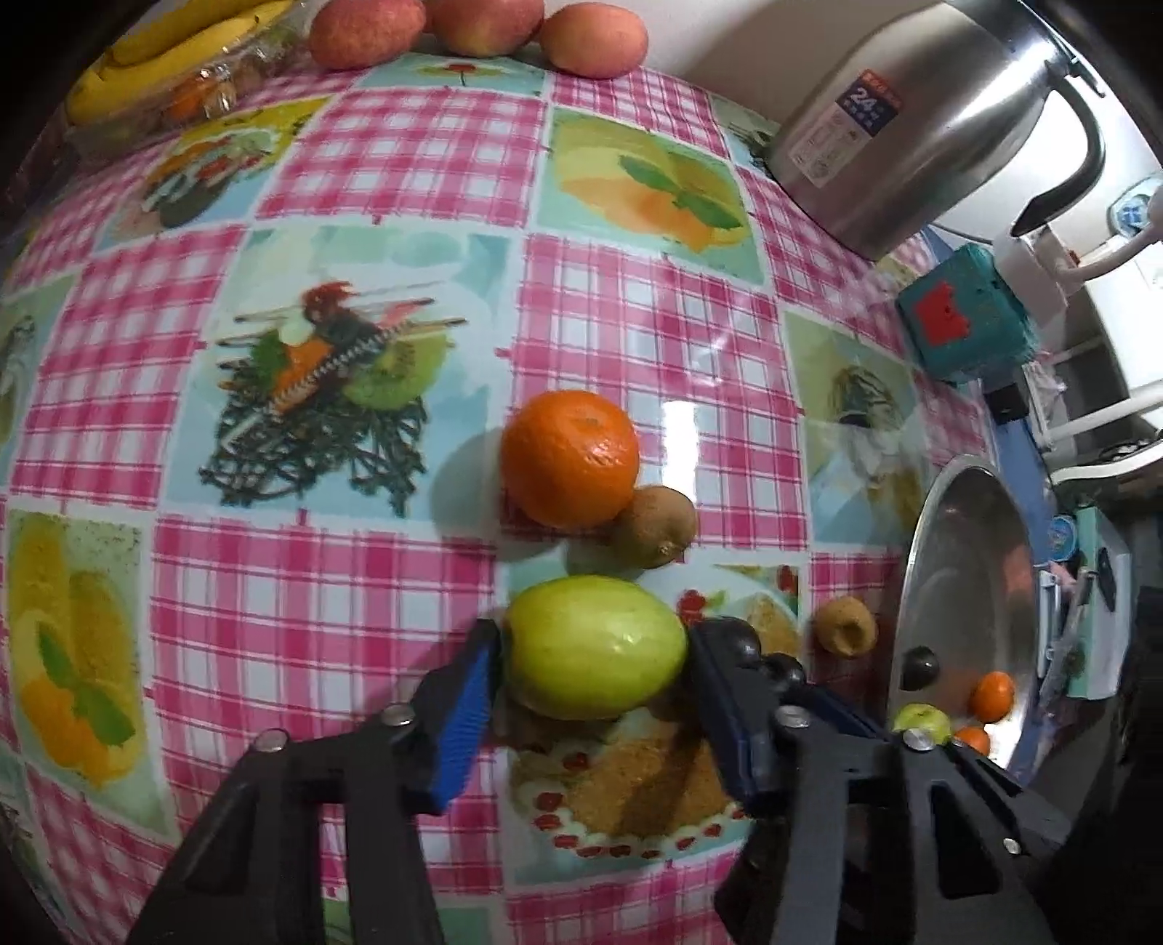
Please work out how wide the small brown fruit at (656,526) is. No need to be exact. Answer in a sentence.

The estimated width of the small brown fruit at (656,526) is 2 cm.

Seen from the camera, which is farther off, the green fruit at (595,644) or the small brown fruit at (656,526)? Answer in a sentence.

In this photo, of the green fruit at (595,644) and the small brown fruit at (656,526), the more distant one is the small brown fruit.

